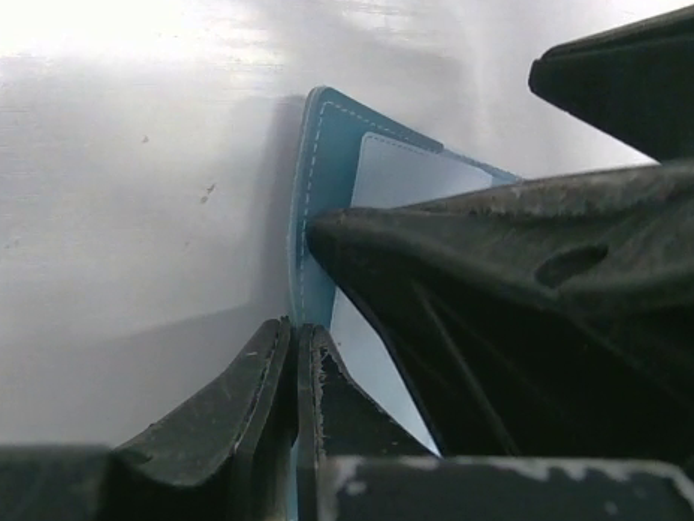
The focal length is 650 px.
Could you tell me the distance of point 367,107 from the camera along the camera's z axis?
0.168 metres

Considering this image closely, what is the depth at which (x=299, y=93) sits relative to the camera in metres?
0.162

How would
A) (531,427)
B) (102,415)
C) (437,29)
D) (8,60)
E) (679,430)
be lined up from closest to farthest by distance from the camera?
(679,430), (531,427), (8,60), (102,415), (437,29)

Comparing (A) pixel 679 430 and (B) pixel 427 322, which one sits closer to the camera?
(A) pixel 679 430

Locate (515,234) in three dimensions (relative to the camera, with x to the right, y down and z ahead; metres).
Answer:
(0.024, -0.004, 0.095)

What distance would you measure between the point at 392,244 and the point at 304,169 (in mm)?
48

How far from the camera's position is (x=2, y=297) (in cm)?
12.9

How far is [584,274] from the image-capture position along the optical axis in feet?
0.258

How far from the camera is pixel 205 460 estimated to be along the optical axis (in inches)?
2.87

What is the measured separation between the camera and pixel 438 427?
4.82 inches

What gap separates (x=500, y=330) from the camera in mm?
96

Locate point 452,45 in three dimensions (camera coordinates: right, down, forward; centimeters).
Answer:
(3.1, -6.2, 19.0)

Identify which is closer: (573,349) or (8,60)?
(573,349)

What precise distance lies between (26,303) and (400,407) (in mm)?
112

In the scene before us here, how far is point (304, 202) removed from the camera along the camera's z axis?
158mm

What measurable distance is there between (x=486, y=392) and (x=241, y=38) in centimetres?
9.7

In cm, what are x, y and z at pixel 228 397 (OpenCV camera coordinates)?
(-1.8, 2.1, 9.7)

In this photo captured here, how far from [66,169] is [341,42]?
0.250ft

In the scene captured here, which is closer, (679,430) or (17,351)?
(679,430)

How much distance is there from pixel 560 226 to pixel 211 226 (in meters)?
0.089

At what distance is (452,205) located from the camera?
0.114 meters

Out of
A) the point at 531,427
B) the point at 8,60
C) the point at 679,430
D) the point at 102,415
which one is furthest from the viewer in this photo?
the point at 102,415

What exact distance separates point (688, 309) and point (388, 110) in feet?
0.415
